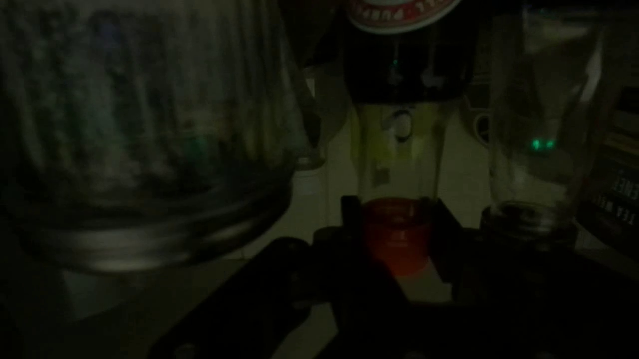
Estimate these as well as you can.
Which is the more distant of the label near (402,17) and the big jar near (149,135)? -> The label.
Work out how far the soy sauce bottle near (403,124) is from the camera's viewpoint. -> 13.0 cm.
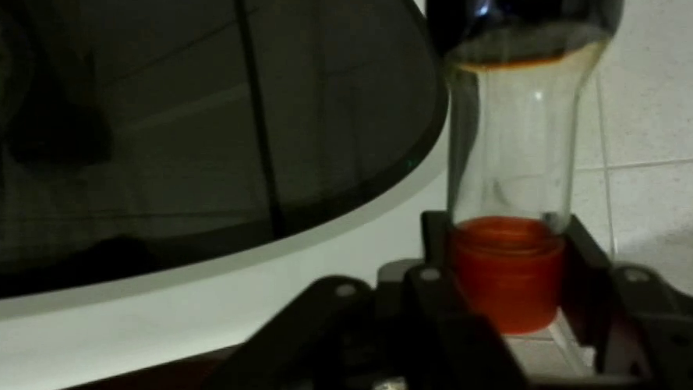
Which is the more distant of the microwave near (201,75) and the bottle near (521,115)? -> The microwave.
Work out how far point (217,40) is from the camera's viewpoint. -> 23.0 cm.
